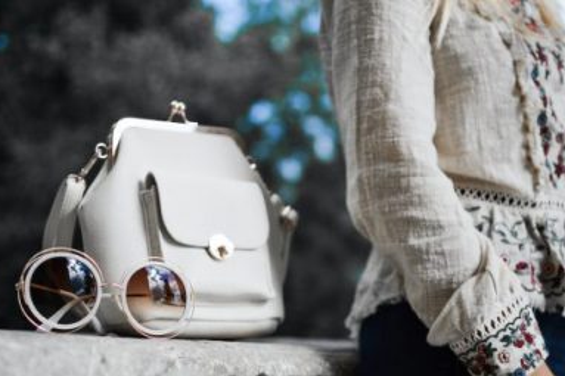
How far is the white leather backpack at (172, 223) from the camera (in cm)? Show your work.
Edge pixels: (45, 221), (297, 221)
True span ~ 29.3 cm
Apparent span = 297 - 45 = 252 px
Focal length ~ 770 px
Distance = focal length * true span / apparent span = 770 * 29.3 / 252 = 89.5 cm
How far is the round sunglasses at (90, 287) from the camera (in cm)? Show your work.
Edge pixels: (15, 287), (192, 296)
True span ~ 18.5 cm
Apparent span = sqrt((192 - 15)**2 + (296 - 287)**2) = 177 px
Distance = focal length * true span / apparent span = 770 * 18.5 / 177 = 80.5 cm
